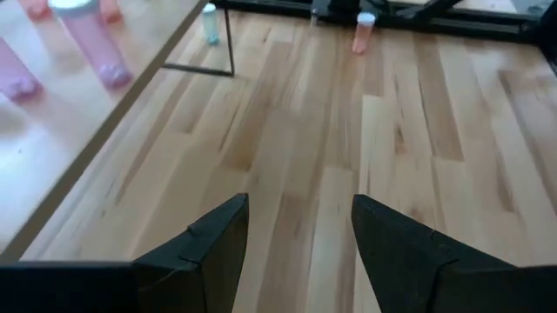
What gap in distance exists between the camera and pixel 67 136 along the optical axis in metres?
0.185

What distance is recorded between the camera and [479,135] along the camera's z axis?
386 mm

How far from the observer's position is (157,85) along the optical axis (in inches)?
17.20

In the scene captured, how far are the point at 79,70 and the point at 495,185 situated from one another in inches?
17.76

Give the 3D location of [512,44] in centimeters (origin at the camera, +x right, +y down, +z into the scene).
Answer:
(43.0, -21.2, 51.7)

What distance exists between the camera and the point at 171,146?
0.367 metres

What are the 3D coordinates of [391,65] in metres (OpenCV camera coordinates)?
(0.187, -0.158, 0.474)

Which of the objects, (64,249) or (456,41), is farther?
(456,41)

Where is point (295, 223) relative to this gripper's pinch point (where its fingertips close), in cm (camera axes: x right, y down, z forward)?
(0.6, 5.1, 20.0)

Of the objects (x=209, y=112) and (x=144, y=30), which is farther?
(x=209, y=112)

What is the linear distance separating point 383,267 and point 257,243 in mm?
228

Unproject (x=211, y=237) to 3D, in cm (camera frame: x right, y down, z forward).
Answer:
(-1.7, 1.9, 6.9)

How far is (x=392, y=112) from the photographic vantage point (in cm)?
41.0

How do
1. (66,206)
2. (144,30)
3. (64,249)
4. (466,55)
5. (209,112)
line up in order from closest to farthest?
(144,30)
(64,249)
(66,206)
(209,112)
(466,55)

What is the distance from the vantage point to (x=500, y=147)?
37.4cm

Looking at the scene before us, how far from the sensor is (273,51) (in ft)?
1.616

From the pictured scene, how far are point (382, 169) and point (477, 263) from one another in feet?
1.005

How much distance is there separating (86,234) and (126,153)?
0.108 metres

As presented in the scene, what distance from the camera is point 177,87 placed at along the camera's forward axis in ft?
1.427

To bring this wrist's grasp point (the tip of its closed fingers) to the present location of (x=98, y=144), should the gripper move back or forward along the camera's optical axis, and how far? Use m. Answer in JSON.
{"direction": "forward", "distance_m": 0.080}

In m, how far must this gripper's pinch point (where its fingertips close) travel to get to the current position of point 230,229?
0.041

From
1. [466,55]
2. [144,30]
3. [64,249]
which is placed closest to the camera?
[144,30]

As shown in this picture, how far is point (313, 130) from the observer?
1.269 ft

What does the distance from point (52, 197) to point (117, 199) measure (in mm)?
169

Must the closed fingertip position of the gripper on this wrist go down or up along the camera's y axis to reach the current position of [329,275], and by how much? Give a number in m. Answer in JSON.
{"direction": "down", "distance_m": 0.096}

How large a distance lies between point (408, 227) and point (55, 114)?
0.763 feet

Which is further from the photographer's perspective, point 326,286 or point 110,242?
point 110,242
